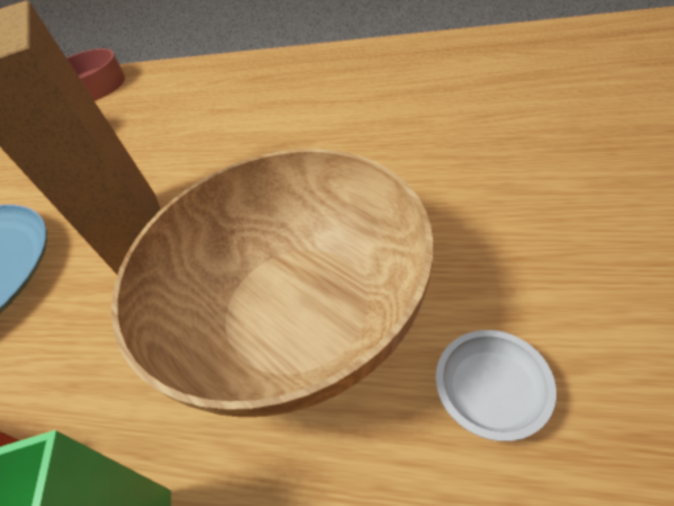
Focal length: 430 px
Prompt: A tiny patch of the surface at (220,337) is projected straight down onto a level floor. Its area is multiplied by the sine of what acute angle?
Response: About 54°.

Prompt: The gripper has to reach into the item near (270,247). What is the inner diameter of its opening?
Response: About 6.8in.

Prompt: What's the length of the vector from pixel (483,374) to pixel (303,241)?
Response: About 6.0in.

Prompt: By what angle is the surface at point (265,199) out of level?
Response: About 58°.

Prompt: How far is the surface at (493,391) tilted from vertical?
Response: About 90°.

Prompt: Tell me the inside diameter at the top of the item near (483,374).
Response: About 2.0in.

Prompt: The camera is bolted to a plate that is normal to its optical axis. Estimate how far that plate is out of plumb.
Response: About 49°.

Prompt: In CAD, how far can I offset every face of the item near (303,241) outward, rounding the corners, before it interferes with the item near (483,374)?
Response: About 1.1in.

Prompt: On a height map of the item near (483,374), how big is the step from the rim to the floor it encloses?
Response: About 0.4in.

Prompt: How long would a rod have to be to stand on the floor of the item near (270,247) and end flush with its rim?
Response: About 2.3in.

